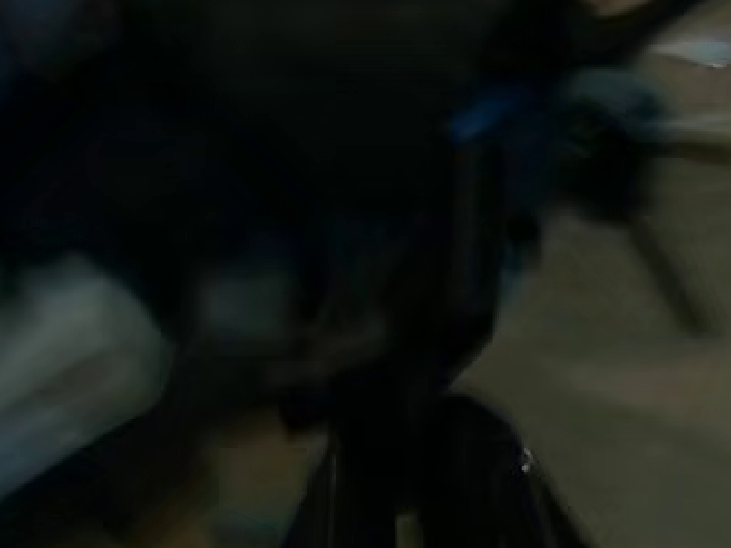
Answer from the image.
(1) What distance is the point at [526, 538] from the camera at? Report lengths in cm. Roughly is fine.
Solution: It's 7 centimeters away.
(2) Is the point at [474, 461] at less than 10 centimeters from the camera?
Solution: yes
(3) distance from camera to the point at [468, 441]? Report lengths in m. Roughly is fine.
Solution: That's 0.09 meters.
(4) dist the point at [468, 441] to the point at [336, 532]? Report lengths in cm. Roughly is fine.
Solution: Close to 2 centimeters.
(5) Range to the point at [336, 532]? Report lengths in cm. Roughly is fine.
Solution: I'd estimate 8 centimeters.
